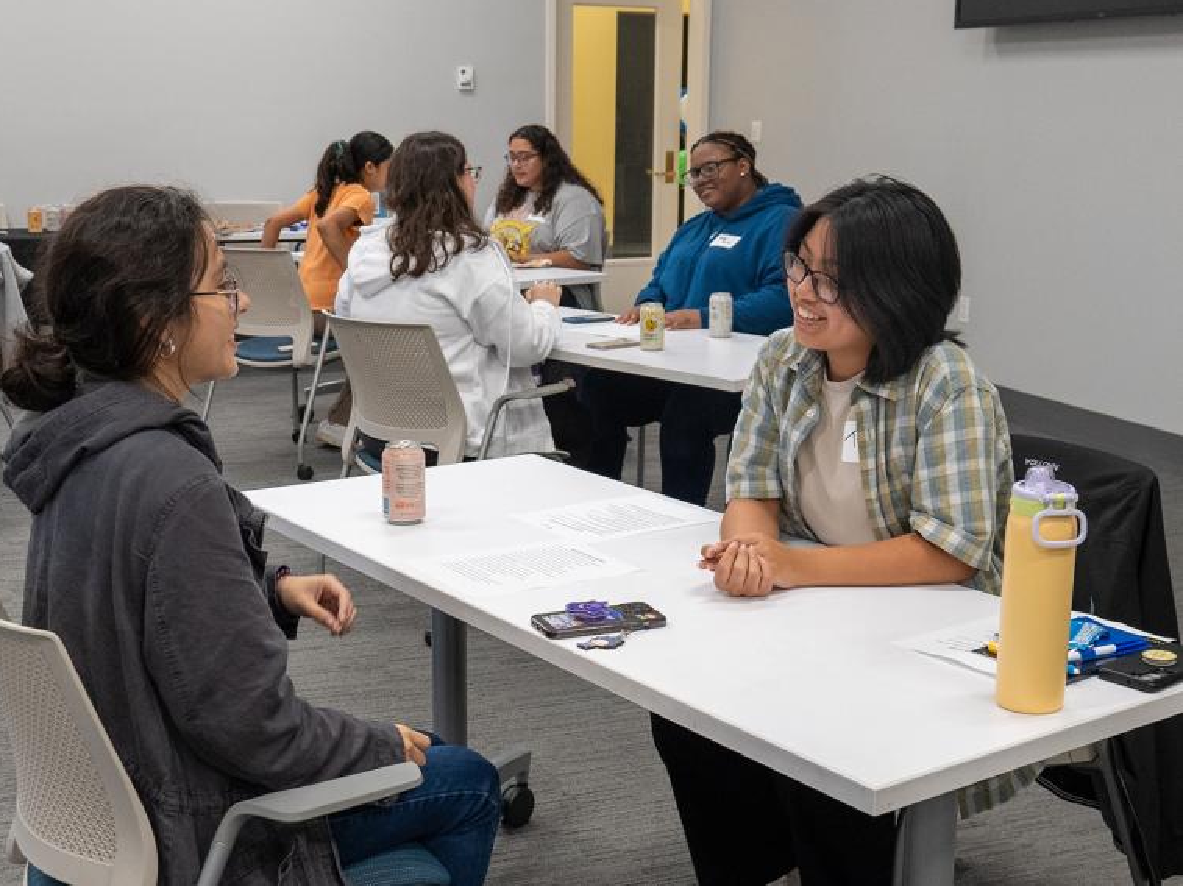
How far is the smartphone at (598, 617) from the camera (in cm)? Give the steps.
Opposite edges: (531, 625), (662, 612)
Real size across the line of sight ≈ 15.4 cm
Size in the image = √((662 - 531)² + (625 - 612)²) = 132 px
Focal length ≈ 1400 px
Depth = focal length · real size / size in the image = 1400 · 15.4 / 132 = 163.3 cm
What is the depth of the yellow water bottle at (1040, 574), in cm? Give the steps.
Opposite edges: (1050, 466), (1017, 714)
Real size across the line of sight ≈ 24.5 cm
Size in the image = √((1050 - 1017)² + (714 - 466)²) = 250 px
Depth = focal length · real size / size in the image = 1400 · 24.5 / 250 = 137.2 cm
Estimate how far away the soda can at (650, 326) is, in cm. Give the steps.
Opposite edges: (652, 302), (652, 350)
Real size across the line of sight ≈ 12.9 cm
Size in the image = 350 - 302 = 48 px
Depth = focal length · real size / size in the image = 1400 · 12.9 / 48 = 376.2 cm
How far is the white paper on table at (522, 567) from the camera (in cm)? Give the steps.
Opposite edges: (436, 566), (631, 570)
Real size across the line of sight ≈ 26.2 cm
Size in the image = √((631 - 436)² + (570 - 566)²) = 195 px
Depth = focal length · real size / size in the image = 1400 · 26.2 / 195 = 188.1 cm
